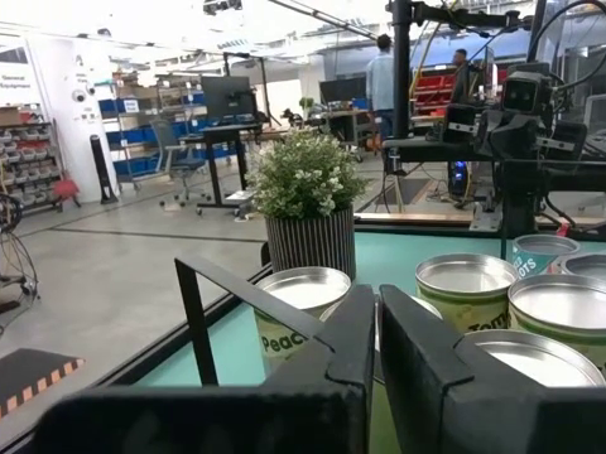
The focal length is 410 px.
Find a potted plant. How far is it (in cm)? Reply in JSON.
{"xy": [307, 184], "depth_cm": 53.6}
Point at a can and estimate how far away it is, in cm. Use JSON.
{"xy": [577, 309], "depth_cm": 22.7}
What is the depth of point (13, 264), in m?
3.31
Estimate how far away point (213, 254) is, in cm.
340.9
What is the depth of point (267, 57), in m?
5.26
